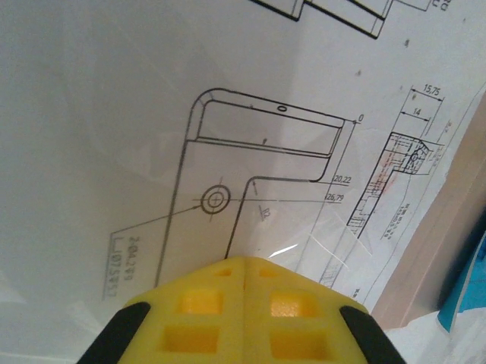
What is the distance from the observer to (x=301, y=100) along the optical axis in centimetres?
7.6

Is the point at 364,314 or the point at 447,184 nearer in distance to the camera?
the point at 364,314

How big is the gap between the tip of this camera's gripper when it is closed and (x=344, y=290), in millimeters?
62

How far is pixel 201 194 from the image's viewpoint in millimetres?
74

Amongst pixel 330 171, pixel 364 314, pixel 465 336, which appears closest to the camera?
pixel 364 314

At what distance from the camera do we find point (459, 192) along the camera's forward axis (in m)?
0.15

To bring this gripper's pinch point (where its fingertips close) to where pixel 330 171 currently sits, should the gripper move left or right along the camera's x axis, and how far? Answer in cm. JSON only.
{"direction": "right", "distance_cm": 2.7}

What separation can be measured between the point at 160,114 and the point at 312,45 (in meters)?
0.04

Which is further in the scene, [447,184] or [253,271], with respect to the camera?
[447,184]

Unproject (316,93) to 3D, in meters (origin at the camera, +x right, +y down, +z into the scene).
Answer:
(0.019, -0.023, 0.077)

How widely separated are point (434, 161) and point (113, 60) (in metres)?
0.12

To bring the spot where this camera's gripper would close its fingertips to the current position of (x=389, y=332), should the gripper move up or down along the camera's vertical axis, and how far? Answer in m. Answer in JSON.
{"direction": "down", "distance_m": 0.067}

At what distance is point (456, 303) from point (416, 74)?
172 millimetres

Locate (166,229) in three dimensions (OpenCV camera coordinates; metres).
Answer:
(-0.019, 0.012, 0.074)

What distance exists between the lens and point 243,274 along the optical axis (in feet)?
0.26

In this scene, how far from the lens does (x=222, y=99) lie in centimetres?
6.6

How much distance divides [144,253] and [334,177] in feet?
0.20

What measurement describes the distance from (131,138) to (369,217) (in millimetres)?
94

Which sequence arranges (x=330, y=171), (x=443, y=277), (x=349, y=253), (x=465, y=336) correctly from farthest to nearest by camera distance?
1. (x=465, y=336)
2. (x=443, y=277)
3. (x=349, y=253)
4. (x=330, y=171)

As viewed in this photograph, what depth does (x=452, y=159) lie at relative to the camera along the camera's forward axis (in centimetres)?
12.7

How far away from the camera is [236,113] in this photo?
6.9cm

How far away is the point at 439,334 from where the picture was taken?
261 mm

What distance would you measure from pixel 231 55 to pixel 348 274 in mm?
105

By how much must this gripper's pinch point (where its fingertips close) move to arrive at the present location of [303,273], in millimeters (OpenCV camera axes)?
(22, 5, 15)

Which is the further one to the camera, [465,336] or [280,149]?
[465,336]

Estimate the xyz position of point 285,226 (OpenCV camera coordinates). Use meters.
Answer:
(0.014, 0.015, 0.094)

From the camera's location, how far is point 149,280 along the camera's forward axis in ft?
0.26
